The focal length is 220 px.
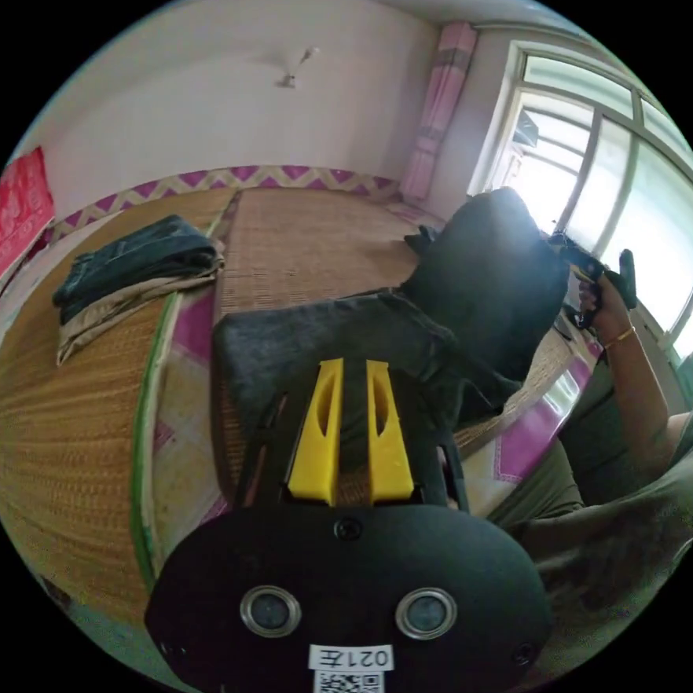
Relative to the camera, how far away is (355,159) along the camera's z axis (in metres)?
1.651

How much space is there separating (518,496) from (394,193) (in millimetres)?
2516

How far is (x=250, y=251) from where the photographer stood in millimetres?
550

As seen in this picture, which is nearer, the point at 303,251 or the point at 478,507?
the point at 478,507

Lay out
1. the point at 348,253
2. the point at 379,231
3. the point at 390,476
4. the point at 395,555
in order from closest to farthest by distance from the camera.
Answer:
the point at 395,555, the point at 390,476, the point at 348,253, the point at 379,231

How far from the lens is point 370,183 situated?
1.843 m

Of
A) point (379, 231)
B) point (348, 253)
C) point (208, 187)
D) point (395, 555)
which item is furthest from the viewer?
point (208, 187)

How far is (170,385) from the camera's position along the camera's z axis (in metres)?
0.266

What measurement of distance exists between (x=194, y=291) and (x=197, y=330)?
12.6 cm

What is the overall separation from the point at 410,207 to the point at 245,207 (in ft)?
4.685

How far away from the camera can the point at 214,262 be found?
0.413 m

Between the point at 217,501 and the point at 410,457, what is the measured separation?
23.1 cm

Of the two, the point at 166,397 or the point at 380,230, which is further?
the point at 380,230

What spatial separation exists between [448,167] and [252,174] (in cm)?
164.5

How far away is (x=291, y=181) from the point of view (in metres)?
1.615

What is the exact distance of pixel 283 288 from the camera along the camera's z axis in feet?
1.463

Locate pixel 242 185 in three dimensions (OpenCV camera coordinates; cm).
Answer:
(-88.1, -135.7, 148.2)

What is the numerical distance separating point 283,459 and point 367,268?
1.889ft

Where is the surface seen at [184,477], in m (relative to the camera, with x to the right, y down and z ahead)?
(-0.188, 0.145, 0.188)

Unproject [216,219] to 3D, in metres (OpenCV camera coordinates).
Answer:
(-0.548, -0.536, 0.765)

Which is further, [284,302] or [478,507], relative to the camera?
[284,302]

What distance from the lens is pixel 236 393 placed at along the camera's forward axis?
256 millimetres

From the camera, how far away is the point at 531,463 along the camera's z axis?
0.258m
